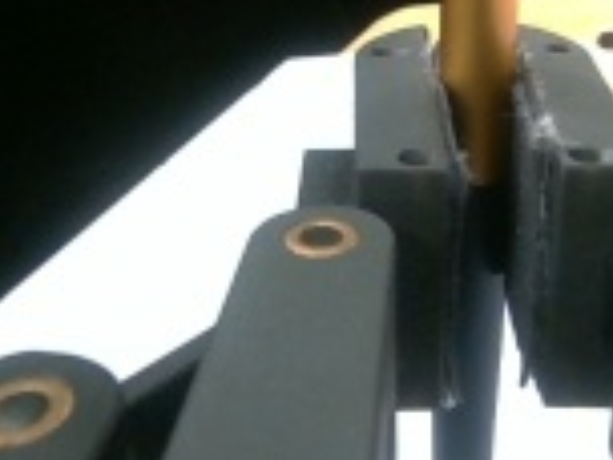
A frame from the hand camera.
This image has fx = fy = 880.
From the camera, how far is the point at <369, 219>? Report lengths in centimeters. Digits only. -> 7.7
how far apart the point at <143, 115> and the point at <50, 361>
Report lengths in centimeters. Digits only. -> 125.3
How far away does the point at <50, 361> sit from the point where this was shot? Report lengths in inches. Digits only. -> 2.6
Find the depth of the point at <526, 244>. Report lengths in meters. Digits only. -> 0.089
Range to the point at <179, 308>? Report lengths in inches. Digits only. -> 16.4
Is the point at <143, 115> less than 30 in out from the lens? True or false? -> False.
